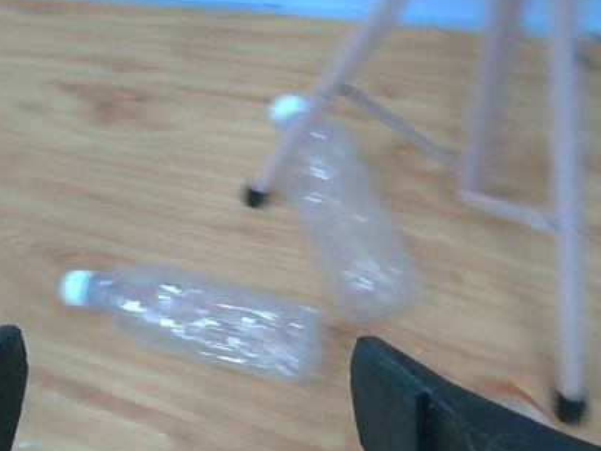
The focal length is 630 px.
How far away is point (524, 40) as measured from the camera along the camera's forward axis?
0.610 metres

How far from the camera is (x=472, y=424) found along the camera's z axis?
8.9 centimetres

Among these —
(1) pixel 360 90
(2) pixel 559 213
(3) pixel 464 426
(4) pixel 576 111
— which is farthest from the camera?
(1) pixel 360 90

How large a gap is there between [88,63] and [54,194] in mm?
174

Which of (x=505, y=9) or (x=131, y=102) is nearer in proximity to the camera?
(x=505, y=9)

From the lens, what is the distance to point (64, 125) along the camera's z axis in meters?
0.630

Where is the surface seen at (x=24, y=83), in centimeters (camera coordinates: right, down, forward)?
(-31.0, -16.0, 67.3)

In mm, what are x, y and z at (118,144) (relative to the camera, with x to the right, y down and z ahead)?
(-181, -80, 607)

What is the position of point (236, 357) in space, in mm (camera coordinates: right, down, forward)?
(-45, 91, 425)

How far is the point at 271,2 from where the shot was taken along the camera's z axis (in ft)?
2.259

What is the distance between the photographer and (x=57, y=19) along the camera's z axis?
2.374 feet

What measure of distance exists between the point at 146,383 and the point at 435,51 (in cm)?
40.2

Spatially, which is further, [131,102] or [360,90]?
[131,102]

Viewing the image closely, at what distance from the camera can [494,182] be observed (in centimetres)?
53.3

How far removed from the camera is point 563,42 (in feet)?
0.994

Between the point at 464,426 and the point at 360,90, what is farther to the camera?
the point at 360,90

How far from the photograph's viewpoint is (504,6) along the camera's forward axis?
35.0 centimetres

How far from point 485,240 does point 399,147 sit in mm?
113

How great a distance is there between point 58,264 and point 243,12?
336 mm

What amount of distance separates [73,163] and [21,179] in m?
0.057

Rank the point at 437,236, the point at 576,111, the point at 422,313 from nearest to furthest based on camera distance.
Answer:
the point at 576,111 → the point at 422,313 → the point at 437,236

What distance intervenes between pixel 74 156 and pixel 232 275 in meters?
0.222

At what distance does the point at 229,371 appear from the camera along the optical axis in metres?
0.471
